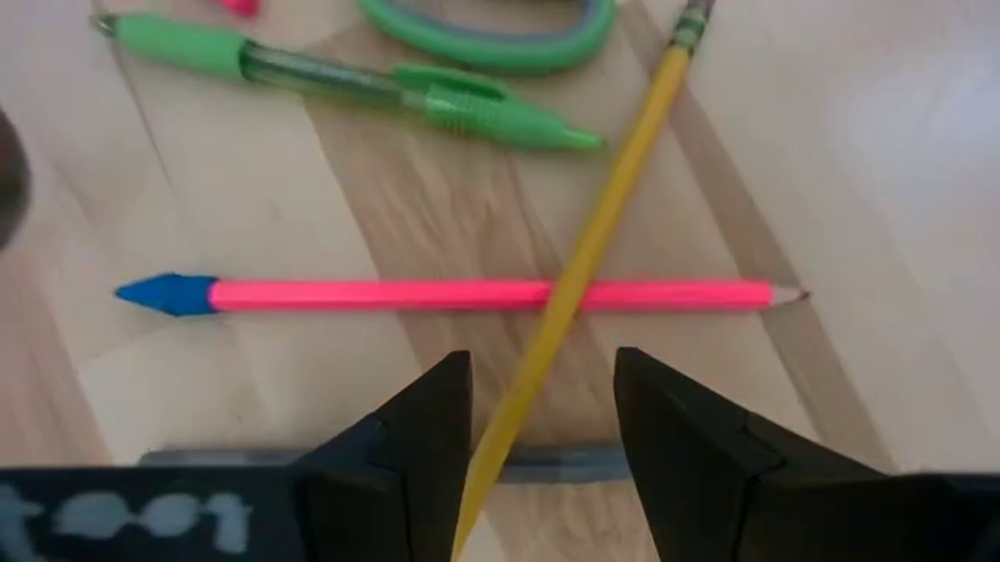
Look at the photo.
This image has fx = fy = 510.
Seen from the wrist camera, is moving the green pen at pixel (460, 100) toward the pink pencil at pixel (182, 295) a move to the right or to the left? left
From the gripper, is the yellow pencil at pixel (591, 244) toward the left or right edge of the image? right
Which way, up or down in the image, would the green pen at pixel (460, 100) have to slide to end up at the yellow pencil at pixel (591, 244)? down
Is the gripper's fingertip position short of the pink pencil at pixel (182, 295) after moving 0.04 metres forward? No
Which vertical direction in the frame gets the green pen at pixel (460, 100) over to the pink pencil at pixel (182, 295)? down
